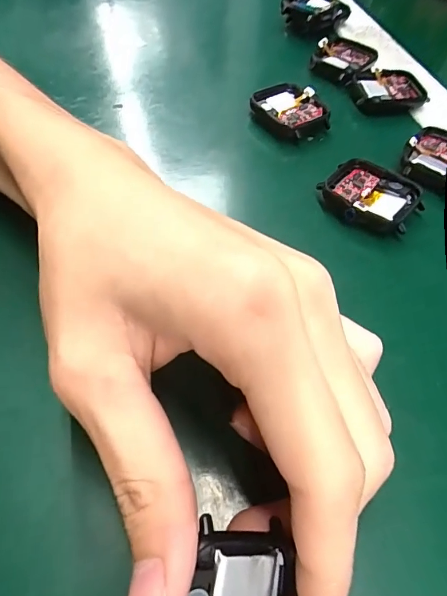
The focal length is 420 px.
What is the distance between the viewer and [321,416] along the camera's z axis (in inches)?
3.62

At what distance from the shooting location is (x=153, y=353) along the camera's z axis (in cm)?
11.7

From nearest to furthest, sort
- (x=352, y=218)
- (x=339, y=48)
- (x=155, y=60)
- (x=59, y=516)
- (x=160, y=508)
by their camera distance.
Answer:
(x=160, y=508) < (x=59, y=516) < (x=352, y=218) < (x=339, y=48) < (x=155, y=60)

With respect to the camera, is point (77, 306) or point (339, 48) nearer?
point (77, 306)

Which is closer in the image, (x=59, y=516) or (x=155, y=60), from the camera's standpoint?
(x=59, y=516)

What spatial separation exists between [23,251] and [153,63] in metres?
0.537

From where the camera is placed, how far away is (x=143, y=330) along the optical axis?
11.5 centimetres

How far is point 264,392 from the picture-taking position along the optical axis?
9.4 centimetres

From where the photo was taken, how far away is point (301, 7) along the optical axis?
0.326m

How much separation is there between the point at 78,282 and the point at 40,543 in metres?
0.082

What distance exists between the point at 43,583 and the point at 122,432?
6.0cm

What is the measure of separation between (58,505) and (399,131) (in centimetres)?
27.3

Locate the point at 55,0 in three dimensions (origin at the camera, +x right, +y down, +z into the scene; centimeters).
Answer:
(-13.6, -24.1, 34.0)

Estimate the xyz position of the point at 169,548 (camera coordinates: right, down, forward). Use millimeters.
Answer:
(-12, 57, 95)

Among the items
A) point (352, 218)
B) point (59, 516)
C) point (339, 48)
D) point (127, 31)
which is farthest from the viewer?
point (127, 31)

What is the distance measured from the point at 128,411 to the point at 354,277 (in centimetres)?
15.3

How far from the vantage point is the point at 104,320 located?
0.372ft

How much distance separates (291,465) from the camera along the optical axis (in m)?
0.096

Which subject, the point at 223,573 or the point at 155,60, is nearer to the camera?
the point at 223,573

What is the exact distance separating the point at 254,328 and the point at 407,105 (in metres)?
0.245

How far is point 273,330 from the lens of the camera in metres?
0.093

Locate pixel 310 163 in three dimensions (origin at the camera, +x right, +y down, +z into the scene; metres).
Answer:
(0.051, -0.079, 0.248)

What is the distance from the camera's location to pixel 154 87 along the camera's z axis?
0.657m
